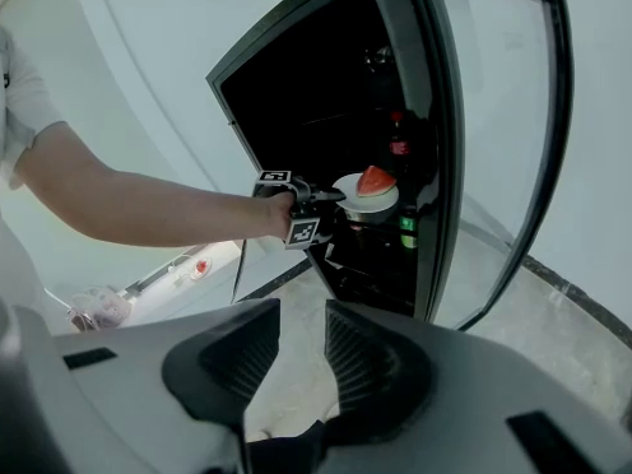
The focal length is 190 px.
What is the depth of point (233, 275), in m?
0.978
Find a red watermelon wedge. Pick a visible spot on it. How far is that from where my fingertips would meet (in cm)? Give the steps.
Where the fingertips would meet: at (296, 300), depth ≈ 10.7 cm
Red watermelon wedge: at (376, 181), depth ≈ 40.8 cm
Ahead = object depth − fingertip depth = 40.8 − 10.7 = 30.1 cm
Right of the fingertips ≈ 15.6 cm
Down from the fingertips ≈ -11.4 cm
Total distance = √(ahead² + right² + down²) = √(30.1² + 15.6² + (-11.4)²) = 35.8 cm
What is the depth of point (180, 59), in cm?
52.5
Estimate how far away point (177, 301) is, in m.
0.912
